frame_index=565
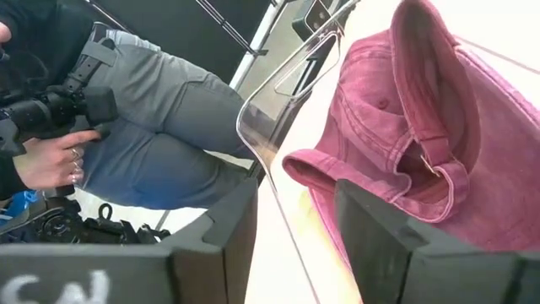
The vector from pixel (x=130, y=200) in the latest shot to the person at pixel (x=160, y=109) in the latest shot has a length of 11 inches.
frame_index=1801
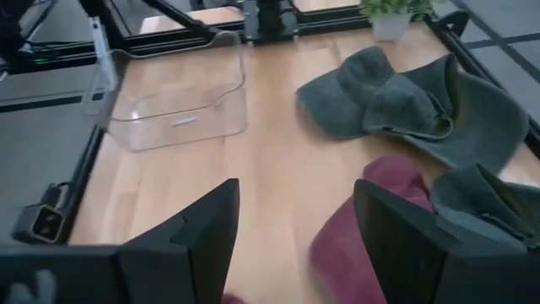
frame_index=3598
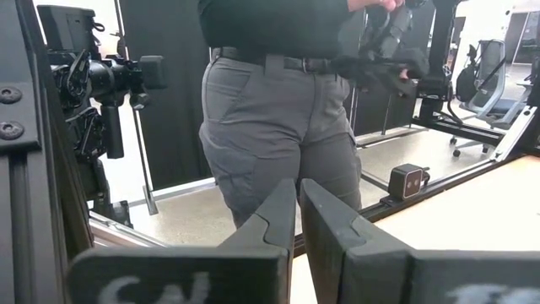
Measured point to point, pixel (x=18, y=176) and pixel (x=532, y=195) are 25 inches apart.
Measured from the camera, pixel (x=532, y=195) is 18 inches away.
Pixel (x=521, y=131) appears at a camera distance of 24 inches.
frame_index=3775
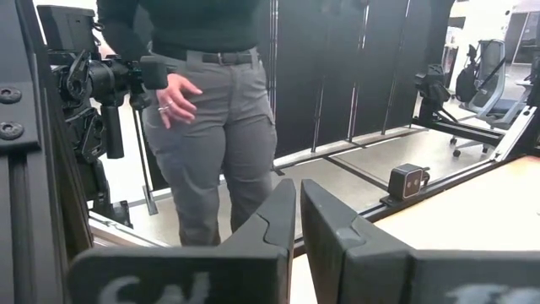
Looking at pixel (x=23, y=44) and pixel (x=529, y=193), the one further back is pixel (x=529, y=193).
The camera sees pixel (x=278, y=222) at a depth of 3 inches.
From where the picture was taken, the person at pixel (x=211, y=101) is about 26 inches away.
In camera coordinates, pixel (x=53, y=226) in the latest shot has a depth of 4 inches.
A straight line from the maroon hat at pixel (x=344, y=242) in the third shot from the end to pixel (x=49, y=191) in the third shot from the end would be 17 inches long.
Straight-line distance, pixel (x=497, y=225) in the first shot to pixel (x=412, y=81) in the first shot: 4 inches.
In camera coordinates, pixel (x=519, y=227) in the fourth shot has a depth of 15 inches.
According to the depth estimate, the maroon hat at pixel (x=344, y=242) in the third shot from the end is 13 inches from the camera.
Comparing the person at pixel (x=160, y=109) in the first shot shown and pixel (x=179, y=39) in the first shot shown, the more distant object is pixel (x=179, y=39) in the first shot shown.
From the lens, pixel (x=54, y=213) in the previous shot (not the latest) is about 5 inches away.
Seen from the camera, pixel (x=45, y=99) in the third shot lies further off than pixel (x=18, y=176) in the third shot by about 1 inch.
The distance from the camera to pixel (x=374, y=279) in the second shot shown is 12 inches.
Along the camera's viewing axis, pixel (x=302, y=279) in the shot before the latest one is 12 inches out.
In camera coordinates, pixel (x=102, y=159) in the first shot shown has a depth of 26 inches.
